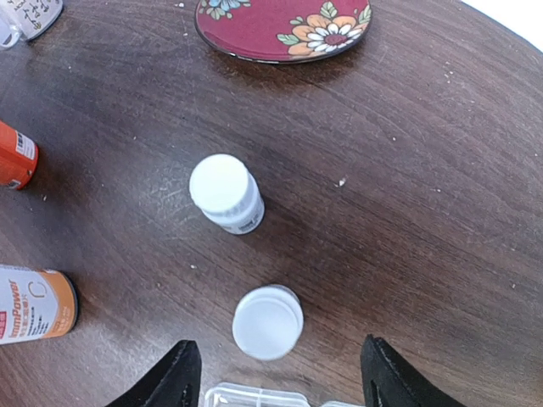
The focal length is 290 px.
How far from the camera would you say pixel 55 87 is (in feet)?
0.77

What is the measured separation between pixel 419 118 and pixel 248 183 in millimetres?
152

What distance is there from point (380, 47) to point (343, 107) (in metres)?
0.08

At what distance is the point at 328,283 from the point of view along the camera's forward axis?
174 mm

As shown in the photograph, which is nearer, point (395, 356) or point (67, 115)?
point (395, 356)

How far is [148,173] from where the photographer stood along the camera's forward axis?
199 mm

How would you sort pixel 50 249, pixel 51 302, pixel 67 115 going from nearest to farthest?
pixel 51 302 → pixel 50 249 → pixel 67 115

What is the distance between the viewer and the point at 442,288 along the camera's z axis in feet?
0.55

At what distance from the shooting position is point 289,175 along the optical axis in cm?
19.2

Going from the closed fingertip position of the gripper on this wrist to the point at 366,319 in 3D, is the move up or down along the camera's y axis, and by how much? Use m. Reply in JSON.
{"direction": "down", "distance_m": 0.020}

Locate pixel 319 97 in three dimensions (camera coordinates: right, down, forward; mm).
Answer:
(33, -78, 206)

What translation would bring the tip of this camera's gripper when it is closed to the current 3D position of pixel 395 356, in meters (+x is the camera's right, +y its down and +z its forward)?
(0.035, -0.007, -0.018)

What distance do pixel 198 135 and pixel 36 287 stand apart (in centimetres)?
16.2

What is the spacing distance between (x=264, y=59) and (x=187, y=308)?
18.2cm

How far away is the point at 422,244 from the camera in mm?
175

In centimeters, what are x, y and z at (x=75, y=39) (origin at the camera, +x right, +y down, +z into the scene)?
(-24.4, -19.8, 25.3)

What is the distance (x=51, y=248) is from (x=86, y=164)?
7.8 cm

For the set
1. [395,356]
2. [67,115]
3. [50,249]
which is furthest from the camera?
[67,115]

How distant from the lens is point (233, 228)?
0.539ft

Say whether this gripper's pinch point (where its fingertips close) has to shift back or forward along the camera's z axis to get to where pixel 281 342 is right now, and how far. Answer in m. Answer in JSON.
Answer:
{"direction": "forward", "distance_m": 0.019}

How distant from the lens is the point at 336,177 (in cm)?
19.0

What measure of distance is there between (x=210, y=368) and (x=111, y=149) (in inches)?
7.20

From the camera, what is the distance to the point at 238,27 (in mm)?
222

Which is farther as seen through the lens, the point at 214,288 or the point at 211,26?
the point at 211,26

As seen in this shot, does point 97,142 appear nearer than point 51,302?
No

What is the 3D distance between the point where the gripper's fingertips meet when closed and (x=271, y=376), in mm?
89

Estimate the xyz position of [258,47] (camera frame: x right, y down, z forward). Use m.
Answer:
(-0.014, -0.122, 0.207)
